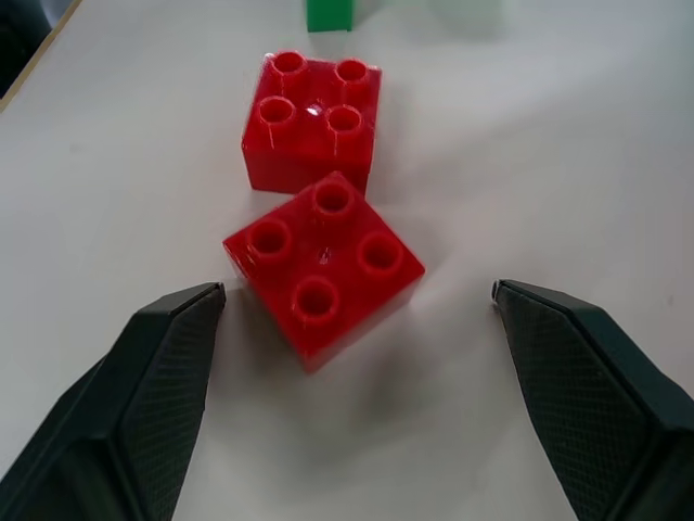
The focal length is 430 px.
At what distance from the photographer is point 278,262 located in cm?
8.9

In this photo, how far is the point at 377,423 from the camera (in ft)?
0.321

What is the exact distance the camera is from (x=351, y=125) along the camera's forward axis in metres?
0.106

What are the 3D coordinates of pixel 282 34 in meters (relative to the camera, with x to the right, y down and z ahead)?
(-0.021, -0.080, 0.152)

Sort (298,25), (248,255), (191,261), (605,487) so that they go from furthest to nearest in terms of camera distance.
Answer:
(298,25)
(191,261)
(248,255)
(605,487)

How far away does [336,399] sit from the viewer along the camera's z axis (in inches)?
3.93

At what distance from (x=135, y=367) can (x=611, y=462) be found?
7.2cm

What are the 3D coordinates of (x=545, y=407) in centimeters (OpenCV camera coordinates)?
(3.8, 2.8, 7.9)

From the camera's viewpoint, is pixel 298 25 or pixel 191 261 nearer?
pixel 191 261

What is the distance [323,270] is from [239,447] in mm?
44

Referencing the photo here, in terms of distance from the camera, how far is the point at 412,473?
3.67 inches

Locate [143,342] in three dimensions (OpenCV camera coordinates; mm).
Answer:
(-31, 13, 67)

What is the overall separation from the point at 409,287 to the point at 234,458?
2.12 inches

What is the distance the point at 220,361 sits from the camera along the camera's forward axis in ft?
0.336

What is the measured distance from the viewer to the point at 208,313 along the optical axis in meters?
0.088

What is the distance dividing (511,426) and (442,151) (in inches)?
3.03

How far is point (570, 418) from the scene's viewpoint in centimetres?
7.1

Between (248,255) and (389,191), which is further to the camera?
(389,191)

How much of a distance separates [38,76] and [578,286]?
177 mm

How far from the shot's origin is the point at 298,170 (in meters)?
0.110

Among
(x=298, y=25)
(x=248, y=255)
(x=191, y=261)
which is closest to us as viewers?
(x=248, y=255)

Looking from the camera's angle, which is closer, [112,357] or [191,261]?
[112,357]

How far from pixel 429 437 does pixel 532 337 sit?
0.109 feet
